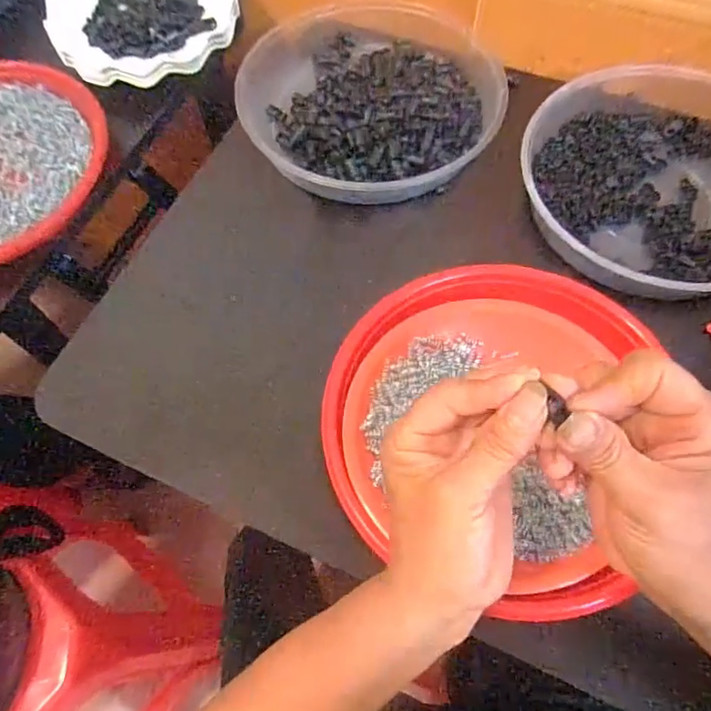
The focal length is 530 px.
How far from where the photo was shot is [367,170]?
1.509ft

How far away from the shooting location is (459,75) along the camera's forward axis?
533mm

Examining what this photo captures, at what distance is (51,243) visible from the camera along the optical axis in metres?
0.464

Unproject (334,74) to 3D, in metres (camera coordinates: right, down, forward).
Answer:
(-0.020, -0.270, 0.533)

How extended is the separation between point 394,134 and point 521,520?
0.330 meters

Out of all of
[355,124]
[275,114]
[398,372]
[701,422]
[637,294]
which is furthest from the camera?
[275,114]

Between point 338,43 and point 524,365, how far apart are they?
0.386 metres

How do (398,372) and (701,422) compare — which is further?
(398,372)

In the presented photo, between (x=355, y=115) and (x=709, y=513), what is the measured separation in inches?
15.97

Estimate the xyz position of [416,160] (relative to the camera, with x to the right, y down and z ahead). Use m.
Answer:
(0.052, -0.164, 0.466)

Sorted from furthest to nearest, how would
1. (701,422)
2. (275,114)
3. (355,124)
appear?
1. (275,114)
2. (355,124)
3. (701,422)

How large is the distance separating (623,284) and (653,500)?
0.856 ft

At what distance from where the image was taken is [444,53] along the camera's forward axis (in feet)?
1.800

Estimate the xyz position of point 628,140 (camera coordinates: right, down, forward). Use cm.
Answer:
(23.9, -18.6, 48.3)

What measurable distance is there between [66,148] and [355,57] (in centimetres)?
29.4

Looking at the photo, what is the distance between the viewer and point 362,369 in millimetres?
365

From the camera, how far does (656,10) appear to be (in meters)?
0.469

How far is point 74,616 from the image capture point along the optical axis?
1.907 ft

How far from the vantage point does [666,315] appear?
1.370 ft

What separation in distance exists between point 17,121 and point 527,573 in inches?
23.36

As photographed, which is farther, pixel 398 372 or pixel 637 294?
pixel 637 294

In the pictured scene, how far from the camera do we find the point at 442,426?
0.749ft

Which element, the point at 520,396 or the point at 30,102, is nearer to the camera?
the point at 520,396
